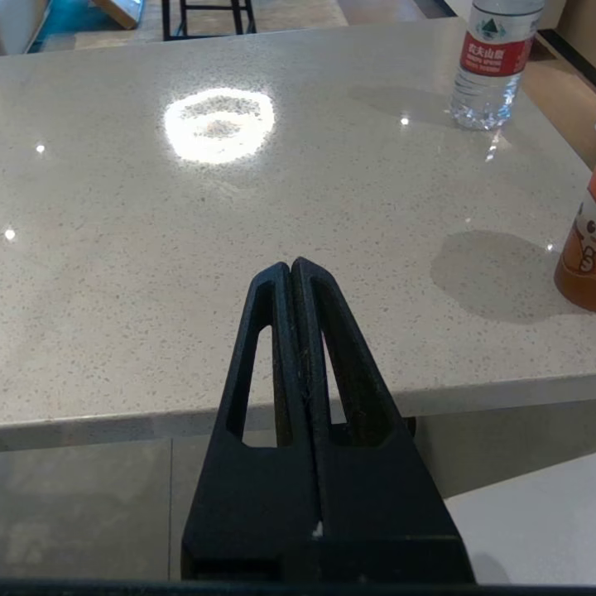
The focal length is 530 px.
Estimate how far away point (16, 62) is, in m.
0.720
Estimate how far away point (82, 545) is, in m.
1.093
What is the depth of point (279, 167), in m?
0.529
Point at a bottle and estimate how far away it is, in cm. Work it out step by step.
Position in the image: (487, 110)
Opposite edges: (461, 51), (522, 69)
Size in the image = √((522 − 461)² + (69 − 51)²) = 64 px
Real size ≈ 6.0 cm
Depth = focal length × real size ÷ size in the image = 530 × 6.0 ÷ 64 = 49.7 cm
